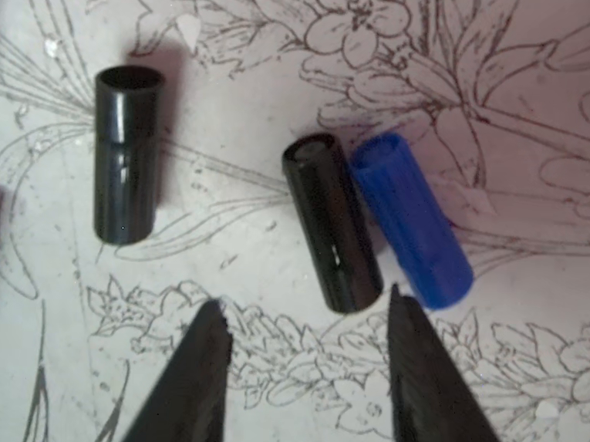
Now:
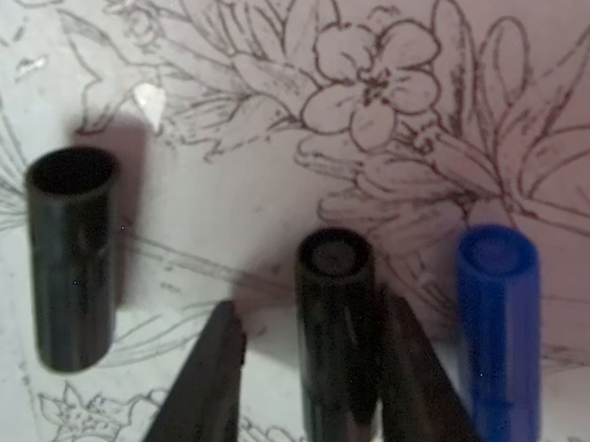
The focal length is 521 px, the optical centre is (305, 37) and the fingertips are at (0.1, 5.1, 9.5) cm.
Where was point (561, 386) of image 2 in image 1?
[516, 273]
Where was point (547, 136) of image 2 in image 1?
[495, 54]
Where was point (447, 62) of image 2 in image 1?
out of view
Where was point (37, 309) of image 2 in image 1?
[98, 191]
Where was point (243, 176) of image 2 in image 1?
[259, 90]
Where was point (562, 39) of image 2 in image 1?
out of view
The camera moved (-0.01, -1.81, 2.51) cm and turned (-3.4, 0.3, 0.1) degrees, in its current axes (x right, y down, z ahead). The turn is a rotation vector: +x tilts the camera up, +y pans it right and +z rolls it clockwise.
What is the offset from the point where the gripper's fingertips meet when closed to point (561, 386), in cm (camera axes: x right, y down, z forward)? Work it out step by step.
Match in image 1: (516, 273)
Lens distortion: small
Without the rotation = (516, 273) rotated by (3.4, -0.3, -0.1) degrees = (508, 236)
Disparity in y = 236 - 386 = -150 px
Pixels from centre = 236 - 37 = 199 px
Depth = (focal length * move down - pixels from centre * move ahead) / disparity = (521 * (-1.81) - 199 * 2.51) / (-150) = (-943.01 - 499.49) / (-150) = -1442.5 / (-150) = 9.6 cm
Right of the camera ≈ 4.7 cm
Down from the camera ≈ 6.0 cm
From the fingertips = (right, down, depth) - fingertips = (4.7, 6.0, 9.6) - (0.1, 5.1, 9.5) = (4.6, 0.9, 0.1) cm
Between the fingers? maybe
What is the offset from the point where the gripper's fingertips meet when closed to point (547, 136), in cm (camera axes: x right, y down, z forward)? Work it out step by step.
Match in image 1: (495, 54)
Lens distortion: small
Without the rotation = (495, 54) rotated by (3.4, -0.3, -0.1) degrees = (492, 23)
Disparity in y = 23 - 136 = -113 px
Pixels from centre = 23 - 37 = -14 px
Depth = (focal length * move down - pixels from centre * move ahead) / disparity = (521 * (-1.81) - (-14) * 2.51) / (-113) = (-943.01 - (-35.14)) / (-113) = -907.87 / (-113) = 8.0 cm
Right of the camera = (x - centre x) * depth / focal length = (547 - 305) * 8.0 / 521 = 3.7 cm
Down from the camera = (y - centre y) * depth / focal length = (136 - 37) * 8.0 / 521 = 1.5 cm
From the fingertips = (right, down, depth) - fingertips = (3.7, 1.5, 8.0) - (0.1, 5.1, 9.5) = (3.6, -3.6, -1.5) cm
Between the fingers? no
